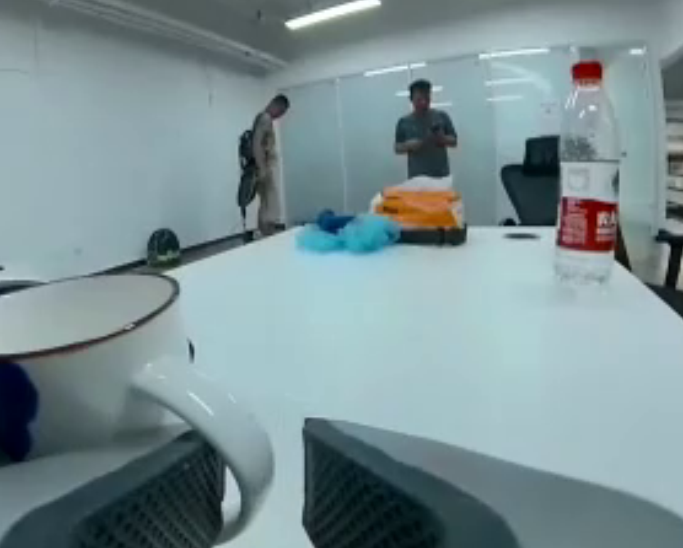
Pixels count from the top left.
The bottle at (x=585, y=192) or the spot at (x=77, y=20): which one is nearer the camera?
[1] the spot at (x=77, y=20)
[2] the bottle at (x=585, y=192)
-> [2] the bottle at (x=585, y=192)
Give me the range from the camera to the spot at (x=18, y=97).
[1] 4.83 m
[2] 2.32 m
-> [2] 2.32 m
Of the two, the spot at (x=436, y=205) and the spot at (x=549, y=345), which one is farther back?
[1] the spot at (x=549, y=345)
[2] the spot at (x=436, y=205)
-> [2] the spot at (x=436, y=205)
Need depth of the spot at (x=13, y=109) from the camera.
[1] 2.30 m
[2] 4.41 m
[3] 8.43 m
-> [1] 2.30 m
